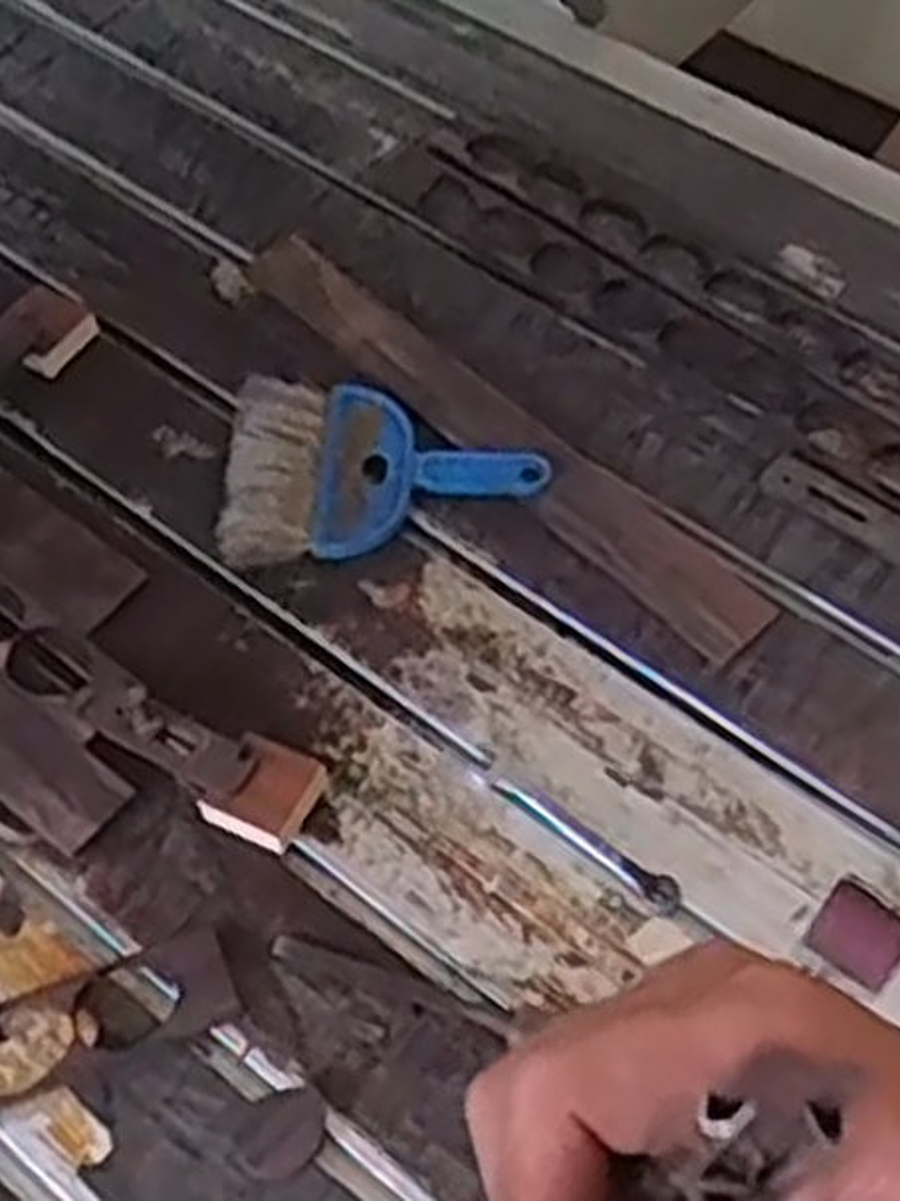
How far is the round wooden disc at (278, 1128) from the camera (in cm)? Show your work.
Opposite edges: (283, 1090), (282, 1181)
Real span across the view ≈ 4.2 cm
Span in pixels = √((283 − 282)² + (1181 − 1090)²) = 91 px
Focal length ≈ 1500 px
Distance from the camera = focal length × real span ÷ span in pixels = 1500 × 4.2 ÷ 91 = 69.2 cm
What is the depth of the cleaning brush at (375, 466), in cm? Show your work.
Opposite edges: (226, 456), (548, 484)
Real span across the view ≈ 19.4 cm
Span in pixels = √((548 − 226)² + (484 − 456)²) = 323 px
Distance from the camera = focal length × real span ÷ span in pixels = 1500 × 19.4 ÷ 323 = 90.1 cm
